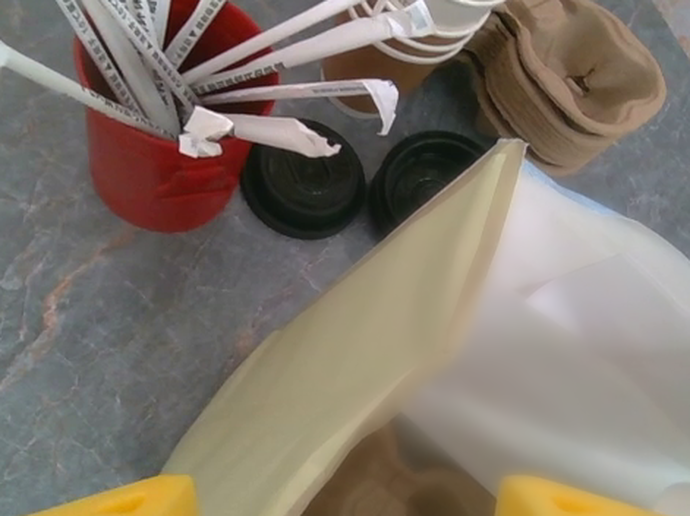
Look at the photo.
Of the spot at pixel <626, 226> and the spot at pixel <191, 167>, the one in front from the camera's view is the spot at pixel <626, 226>.
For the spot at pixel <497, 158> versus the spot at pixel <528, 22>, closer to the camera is the spot at pixel <497, 158>.
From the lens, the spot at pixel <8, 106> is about 35.7 cm away.
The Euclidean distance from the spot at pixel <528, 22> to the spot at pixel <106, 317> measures 34.1 cm.
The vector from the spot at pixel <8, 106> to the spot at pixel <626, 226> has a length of 36.2 cm.
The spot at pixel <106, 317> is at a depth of 33.7 cm.
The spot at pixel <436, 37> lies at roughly 34.2 cm from the camera.
